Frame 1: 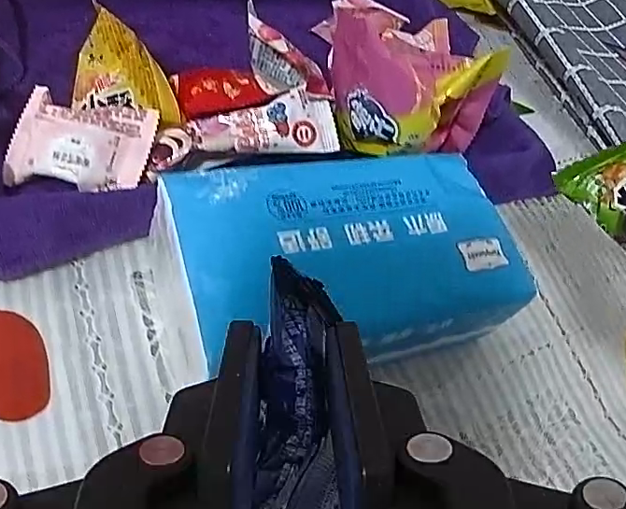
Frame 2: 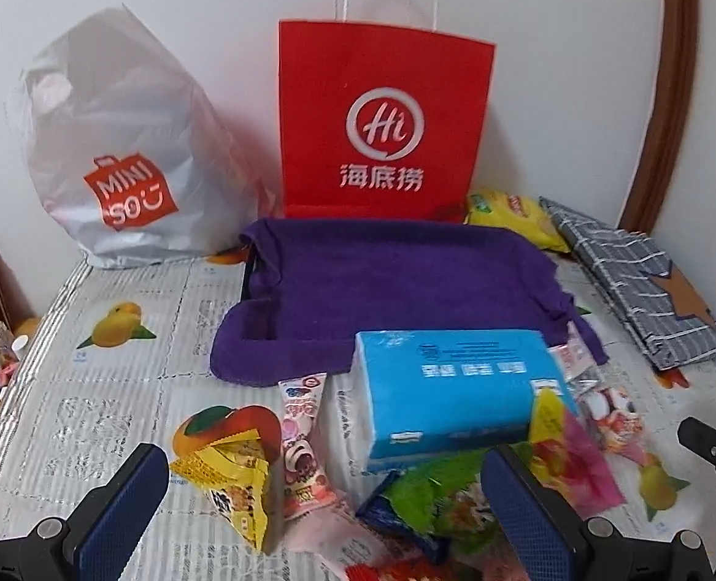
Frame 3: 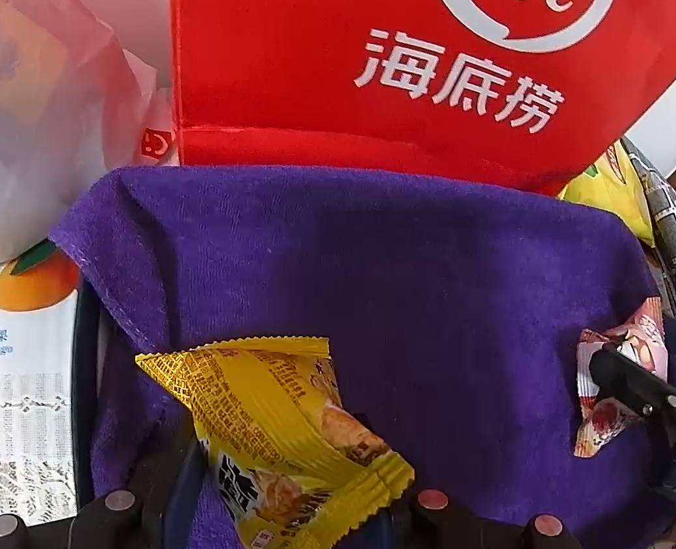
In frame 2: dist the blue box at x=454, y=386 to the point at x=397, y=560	11.5 cm
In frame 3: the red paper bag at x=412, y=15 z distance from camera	11.5 cm
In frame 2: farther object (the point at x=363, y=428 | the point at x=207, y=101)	the point at x=207, y=101
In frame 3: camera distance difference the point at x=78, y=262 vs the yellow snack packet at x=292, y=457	3.2 cm
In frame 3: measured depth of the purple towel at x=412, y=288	19.0 cm
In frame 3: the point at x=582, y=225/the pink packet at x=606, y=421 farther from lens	the point at x=582, y=225
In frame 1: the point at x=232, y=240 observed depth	21.4 cm
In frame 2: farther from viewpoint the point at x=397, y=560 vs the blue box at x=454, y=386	the blue box at x=454, y=386
